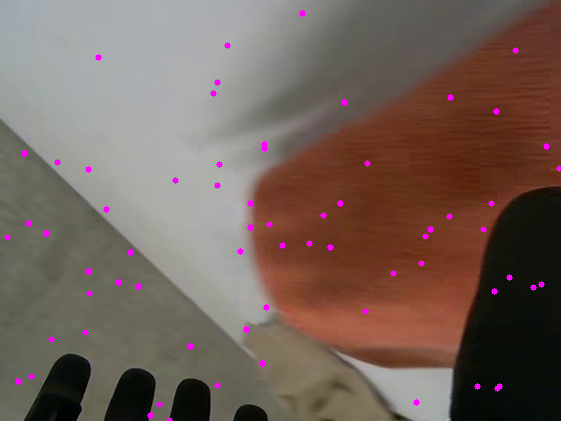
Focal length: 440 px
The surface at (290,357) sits 547 mm from the camera.
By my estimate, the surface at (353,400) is 546 mm from the camera.
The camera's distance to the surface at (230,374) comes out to 801 mm.
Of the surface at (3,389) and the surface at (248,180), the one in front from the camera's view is the surface at (248,180).
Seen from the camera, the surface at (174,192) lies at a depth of 425 mm.
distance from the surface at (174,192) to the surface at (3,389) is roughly 416 mm
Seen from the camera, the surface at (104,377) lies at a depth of 663 mm.
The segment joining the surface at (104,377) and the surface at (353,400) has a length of 389 mm.
